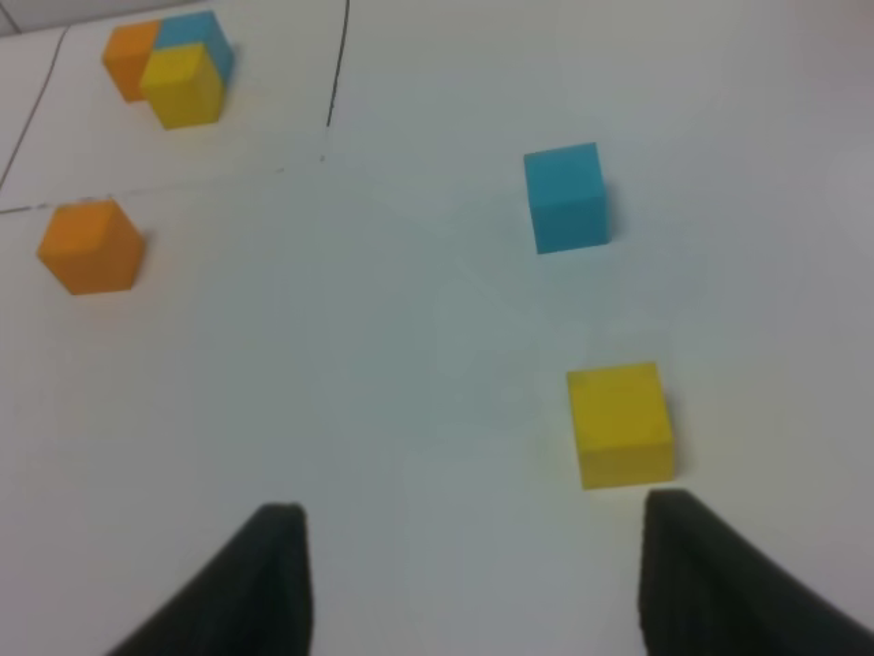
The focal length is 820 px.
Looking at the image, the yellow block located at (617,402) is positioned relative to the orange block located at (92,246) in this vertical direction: down.
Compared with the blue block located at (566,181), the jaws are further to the left in the image.
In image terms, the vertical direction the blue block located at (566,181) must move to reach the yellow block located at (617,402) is down.
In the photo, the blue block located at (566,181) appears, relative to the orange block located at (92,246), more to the right.
